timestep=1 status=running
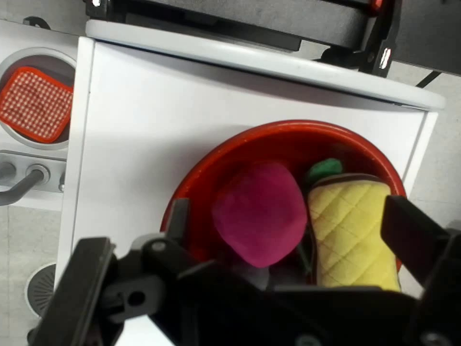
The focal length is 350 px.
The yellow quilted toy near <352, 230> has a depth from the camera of 19.9 centimeters.
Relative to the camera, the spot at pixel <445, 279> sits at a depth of 9.2 centimeters.
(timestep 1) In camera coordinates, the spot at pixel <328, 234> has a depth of 20.6 centimeters.
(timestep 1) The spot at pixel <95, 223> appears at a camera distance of 25.0 centimeters.
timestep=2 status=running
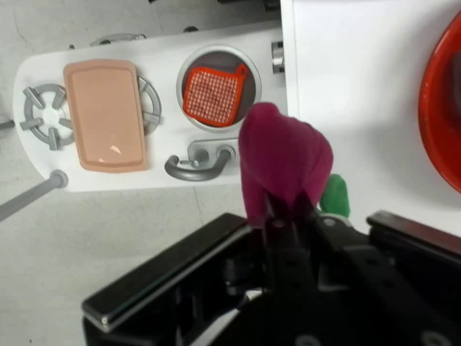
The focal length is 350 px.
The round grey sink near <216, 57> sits 66.0 centimeters from the camera.
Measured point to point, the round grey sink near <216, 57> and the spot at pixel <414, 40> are 45.0 centimeters apart.
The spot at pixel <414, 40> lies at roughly 25.6 centimeters from the camera.
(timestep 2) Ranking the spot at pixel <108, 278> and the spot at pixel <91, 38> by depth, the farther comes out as the spot at pixel <108, 278>.
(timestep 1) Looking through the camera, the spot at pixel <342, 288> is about 9.8 centimeters away.
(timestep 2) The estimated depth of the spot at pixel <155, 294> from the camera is 9.1 centimeters.
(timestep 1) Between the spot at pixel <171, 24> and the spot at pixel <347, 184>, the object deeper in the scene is the spot at pixel <171, 24>.
